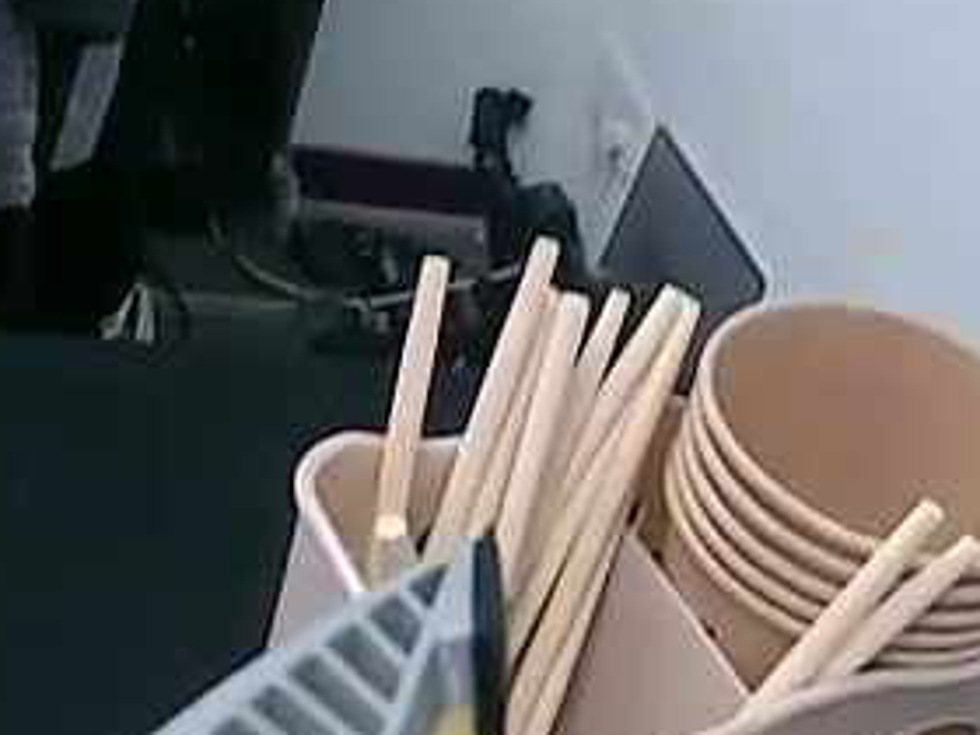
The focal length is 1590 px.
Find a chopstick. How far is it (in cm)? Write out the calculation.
Position in the image: (915, 530)
Edges: (768, 705), (936, 507)
Apparent size = √((936 - 768)² + (705 - 507)²) = 260 px
Physical size ≈ 4.4 cm
Distance = focal length × physical size / apparent size = 1590 × 4.4 / 260 = 26.9 cm
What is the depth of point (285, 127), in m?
1.565
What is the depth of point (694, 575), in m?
0.295
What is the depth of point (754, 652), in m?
0.287
